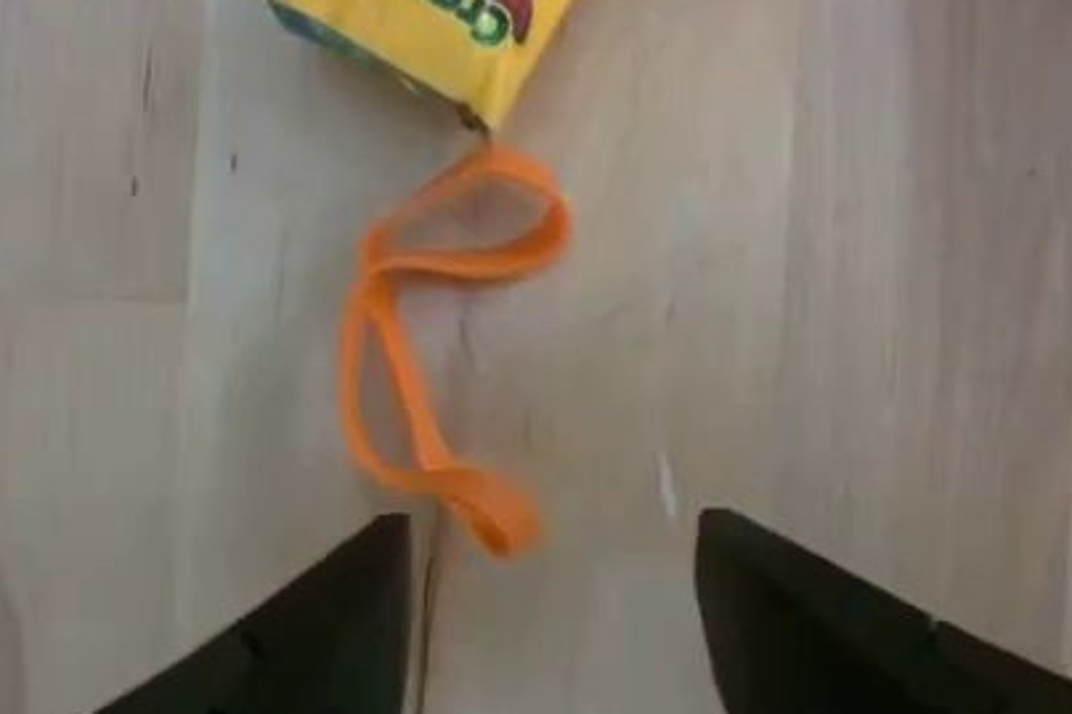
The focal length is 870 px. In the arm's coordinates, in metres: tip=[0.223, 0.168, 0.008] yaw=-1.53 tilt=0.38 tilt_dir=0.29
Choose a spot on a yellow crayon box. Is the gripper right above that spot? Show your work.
Yellow crayon box: at (447, 9)
Going straight down, the gripper lands at: (576, 540)
Gap right in the picture ~ -0.016 m
Gap up in the picture ~ 0.071 m
Picture right, in the arm's axes = (cos(yaw), sin(yaw)) = (cos(-1.53), sin(-1.53)) = (0.041, -0.999)
Picture up, in the arm's axes = (-sin(yaw), cos(yaw)) = (0.999, 0.041)
Move = gap right * picture right + gap up * picture up = -0.016 * (0.041, -0.999) + 0.071 * (0.999, 0.041) = (0.070, 0.019) m
Target = tip + move = (0.223, 0.168) + (0.070, 0.019) = (0.293, 0.187) m
Length of the move = sqrt(0.070**2 + 0.019**2) = 0.073 m
Lined up (within 0.02 m)? 0.073 >= 0.02, so no
